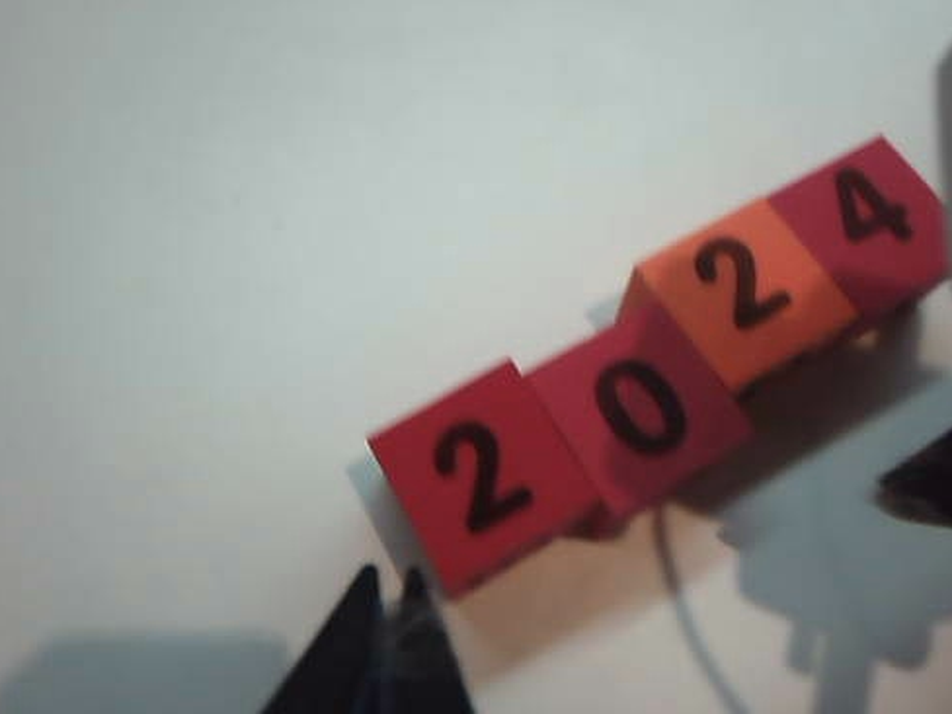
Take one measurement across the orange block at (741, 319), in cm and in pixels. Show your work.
Actual size ~ 4.9 cm
Opposite edges: (694, 234), (770, 371)
Size in the image = sqrt((770 - 694)**2 + (371 - 234)**2) = 157 px
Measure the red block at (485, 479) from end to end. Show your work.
Actual size ~ 5.0 cm
Opposite edges: (441, 400), (525, 551)
Size in the image = sqrt((525 - 441)**2 + (551 - 400)**2) = 173 px
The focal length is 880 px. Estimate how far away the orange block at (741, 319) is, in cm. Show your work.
Distance from the camera = focal length * actual size / size in the image = 880 * 4.9 / 157 = 27.5 cm
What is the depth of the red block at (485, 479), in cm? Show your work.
Distance from the camera = focal length * actual size / size in the image = 880 * 5.0 / 173 = 25.4 cm
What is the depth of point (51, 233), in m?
0.353
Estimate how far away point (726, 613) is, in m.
0.285
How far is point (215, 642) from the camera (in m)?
0.285
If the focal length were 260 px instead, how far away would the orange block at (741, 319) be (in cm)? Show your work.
Distance from the camera = focal length * actual size / size in the image = 260 * 4.9 / 157 = 8.1 cm
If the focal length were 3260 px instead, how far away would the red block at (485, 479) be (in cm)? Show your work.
Distance from the camera = focal length * actual size / size in the image = 3260 * 5.0 / 173 = 94.2 cm
